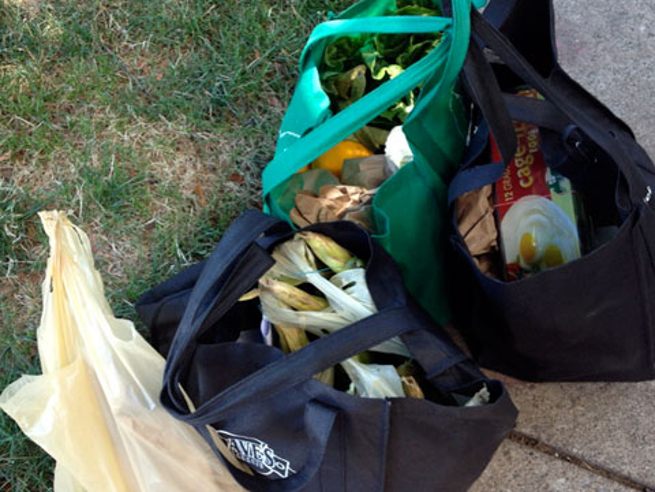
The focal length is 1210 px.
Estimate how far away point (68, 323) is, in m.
1.45
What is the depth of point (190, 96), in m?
1.90
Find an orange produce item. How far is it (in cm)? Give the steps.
Position in the image: (340, 156)
Edge pixels: (311, 167), (365, 146)
Apparent span = √((365 − 311)² + (167 − 146)²) = 58 px
Actual span ≈ 7.6 cm
Distance = focal length × actual span ÷ apparent span = 1210 × 7.6 ÷ 58 = 158.6 cm
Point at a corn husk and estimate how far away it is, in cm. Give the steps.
Position in the image: (330, 289)
Edge pixels: (273, 257), (408, 351)
Apparent span = √((408 − 273)² + (351 − 257)²) = 165 px
Actual span ≈ 19.5 cm
Distance = focal length × actual span ÷ apparent span = 1210 × 19.5 ÷ 165 = 143.0 cm
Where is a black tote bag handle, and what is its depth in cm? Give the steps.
Position in the image: (309, 364)
Edge pixels: (180, 418), (415, 317)
Apparent span = √((415 − 180)² + (418 − 317)²) = 256 px
Actual span ≈ 27.8 cm
Distance = focal length × actual span ÷ apparent span = 1210 × 27.8 ÷ 256 = 131.4 cm
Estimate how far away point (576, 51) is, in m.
1.89
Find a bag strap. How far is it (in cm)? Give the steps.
Position in the image: (556, 105)
Edge pixels: (471, 71), (646, 196)
Apparent span = √((646 − 471)² + (196 − 71)²) = 215 px
Actual span ≈ 24.6 cm
Distance = focal length × actual span ÷ apparent span = 1210 × 24.6 ÷ 215 = 138.4 cm
